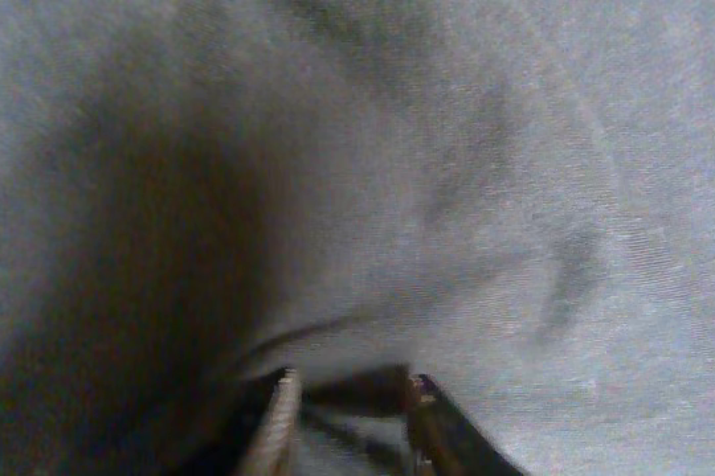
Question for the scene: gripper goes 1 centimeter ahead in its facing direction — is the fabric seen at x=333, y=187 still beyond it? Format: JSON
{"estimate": true}
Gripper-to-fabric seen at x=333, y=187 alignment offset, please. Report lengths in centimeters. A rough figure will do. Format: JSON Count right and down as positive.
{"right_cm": 0, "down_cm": -4}
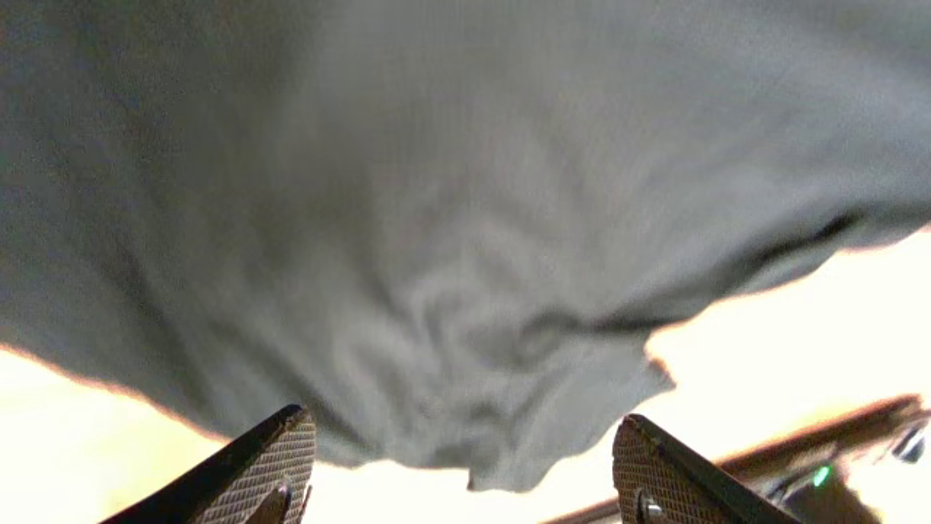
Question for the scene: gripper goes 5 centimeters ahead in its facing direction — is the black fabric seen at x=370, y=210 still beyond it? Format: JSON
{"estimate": true}
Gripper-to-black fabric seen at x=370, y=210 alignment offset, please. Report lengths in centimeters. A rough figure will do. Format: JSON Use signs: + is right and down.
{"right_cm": -4, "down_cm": -1}
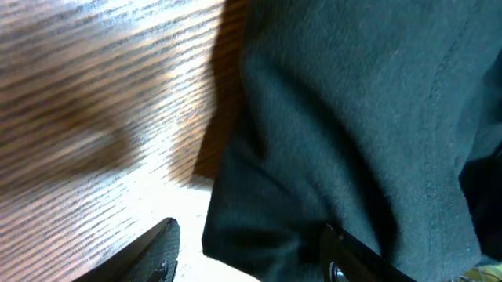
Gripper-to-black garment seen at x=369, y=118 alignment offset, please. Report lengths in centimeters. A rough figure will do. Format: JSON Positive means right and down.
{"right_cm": 4, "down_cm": -4}
